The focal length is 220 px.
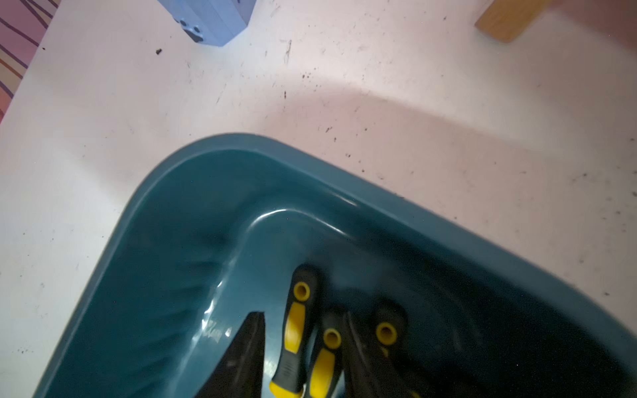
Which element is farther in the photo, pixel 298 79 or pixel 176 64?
pixel 176 64

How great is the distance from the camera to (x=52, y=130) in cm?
21.8

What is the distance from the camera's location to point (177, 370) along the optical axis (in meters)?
0.140

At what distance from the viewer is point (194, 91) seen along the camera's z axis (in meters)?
0.170

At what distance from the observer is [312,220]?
0.130m

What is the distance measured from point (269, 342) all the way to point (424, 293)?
8.7 cm

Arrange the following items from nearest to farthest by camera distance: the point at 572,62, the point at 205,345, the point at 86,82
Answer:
the point at 572,62
the point at 205,345
the point at 86,82

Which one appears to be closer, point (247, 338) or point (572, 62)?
point (247, 338)

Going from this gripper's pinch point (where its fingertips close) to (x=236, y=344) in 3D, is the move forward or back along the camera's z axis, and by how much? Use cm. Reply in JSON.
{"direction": "back", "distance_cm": 2.1}

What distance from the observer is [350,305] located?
0.388ft

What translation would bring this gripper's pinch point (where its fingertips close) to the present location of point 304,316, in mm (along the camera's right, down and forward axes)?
(-4, 4, 16)

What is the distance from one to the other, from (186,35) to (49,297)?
0.231m

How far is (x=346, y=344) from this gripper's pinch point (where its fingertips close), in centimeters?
1.6

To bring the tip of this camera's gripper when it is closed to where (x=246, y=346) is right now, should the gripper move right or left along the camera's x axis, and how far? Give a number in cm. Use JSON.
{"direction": "left", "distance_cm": 2.2}

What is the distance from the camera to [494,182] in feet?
0.350

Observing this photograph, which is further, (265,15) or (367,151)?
(265,15)

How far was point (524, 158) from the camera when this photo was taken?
0.343ft

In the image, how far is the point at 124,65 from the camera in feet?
0.656

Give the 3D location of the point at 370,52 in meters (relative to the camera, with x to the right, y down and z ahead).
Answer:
(0.035, -0.082, 0.134)

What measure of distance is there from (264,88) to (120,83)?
0.148 meters

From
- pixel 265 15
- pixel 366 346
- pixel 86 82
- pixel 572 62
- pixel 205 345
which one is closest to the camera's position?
pixel 366 346

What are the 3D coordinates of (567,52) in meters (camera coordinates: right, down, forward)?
(0.122, -0.065, 0.106)

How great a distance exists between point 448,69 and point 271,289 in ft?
0.493

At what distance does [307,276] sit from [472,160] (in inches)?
3.91

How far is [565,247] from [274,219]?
0.456ft

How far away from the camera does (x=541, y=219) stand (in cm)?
10.0

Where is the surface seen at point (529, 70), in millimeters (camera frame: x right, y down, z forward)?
(107, -59, 109)
